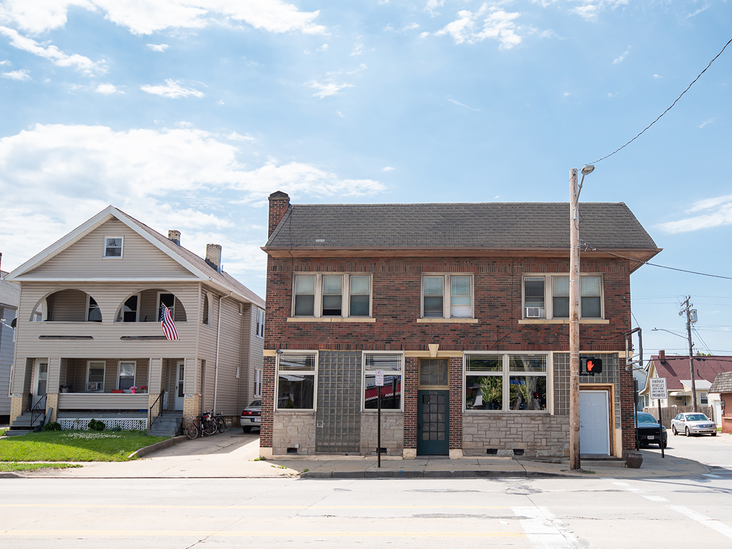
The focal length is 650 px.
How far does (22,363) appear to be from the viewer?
29.7 m

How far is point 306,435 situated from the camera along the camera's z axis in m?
21.5

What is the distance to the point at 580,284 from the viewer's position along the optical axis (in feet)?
70.4

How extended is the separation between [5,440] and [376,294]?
47.3 feet

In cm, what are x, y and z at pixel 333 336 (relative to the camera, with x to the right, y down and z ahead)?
(-104, 209, 2190)

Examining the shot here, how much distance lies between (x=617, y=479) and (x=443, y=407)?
6.75 meters

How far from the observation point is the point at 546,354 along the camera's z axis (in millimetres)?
20922

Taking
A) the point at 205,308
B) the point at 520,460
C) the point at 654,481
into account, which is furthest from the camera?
the point at 205,308

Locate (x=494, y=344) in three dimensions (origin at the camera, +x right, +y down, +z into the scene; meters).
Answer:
(4.26, 2.33, 21.10)

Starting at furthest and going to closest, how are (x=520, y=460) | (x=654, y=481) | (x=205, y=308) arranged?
(x=205, y=308) → (x=520, y=460) → (x=654, y=481)

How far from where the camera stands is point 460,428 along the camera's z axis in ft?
68.4

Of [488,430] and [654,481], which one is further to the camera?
[488,430]

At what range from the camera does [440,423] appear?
837 inches

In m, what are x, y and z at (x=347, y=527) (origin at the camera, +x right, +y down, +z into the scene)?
(-0.27, 3.77, 9.56)

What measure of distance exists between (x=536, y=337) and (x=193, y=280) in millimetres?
15405

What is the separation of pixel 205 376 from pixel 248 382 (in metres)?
6.12

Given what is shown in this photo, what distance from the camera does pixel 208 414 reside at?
29.4 m

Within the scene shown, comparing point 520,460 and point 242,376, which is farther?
point 242,376

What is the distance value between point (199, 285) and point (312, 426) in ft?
35.0

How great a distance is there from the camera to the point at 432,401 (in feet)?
70.3

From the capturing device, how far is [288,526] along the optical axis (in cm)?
973

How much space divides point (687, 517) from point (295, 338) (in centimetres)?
1446

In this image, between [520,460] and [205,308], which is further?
[205,308]
